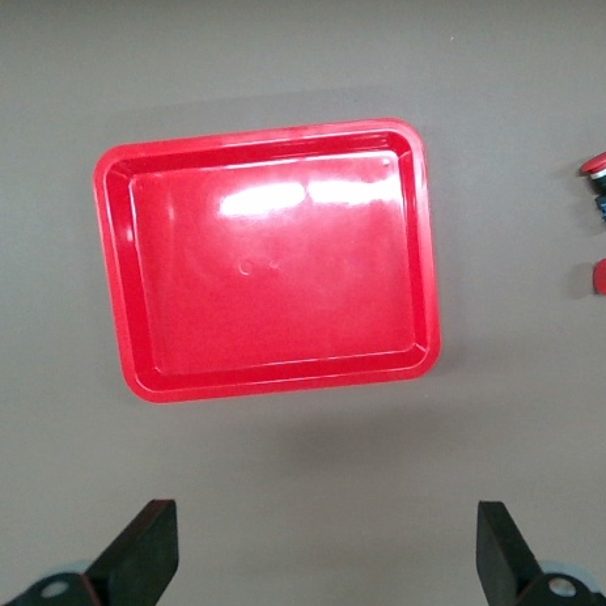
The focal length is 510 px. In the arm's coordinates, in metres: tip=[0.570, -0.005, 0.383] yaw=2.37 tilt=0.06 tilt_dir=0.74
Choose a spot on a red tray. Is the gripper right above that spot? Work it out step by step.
Red tray: pixel (270, 262)
Going straight down, the gripper lands at: (352, 324)
Gap right in the picture ≈ -0.085 m
Gap up in the picture ≈ 0.069 m
Picture right, in the arm's axes = (cos(yaw), sin(yaw)) = (cos(2.37), sin(2.37)) = (-0.717, 0.697)
Picture up, in the arm's axes = (-sin(yaw), cos(yaw)) = (-0.697, -0.717)
Move = gap right × picture right + gap up × picture up = -0.085 × (-0.717, 0.697) + 0.069 × (-0.697, -0.717) = (0.013, -0.109) m
New position = tip + move = (0.570, -0.005) + (0.013, -0.109) = (0.583, -0.114) m
Length of the move = √(0.013² + (-0.109)²) = 0.110 m
Lined up (within 0.02 m)? 0.110 ≥ 0.02, so no
